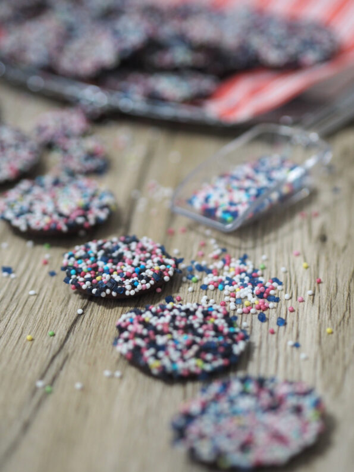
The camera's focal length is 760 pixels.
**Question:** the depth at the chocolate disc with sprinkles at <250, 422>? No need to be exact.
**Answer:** 8 in.

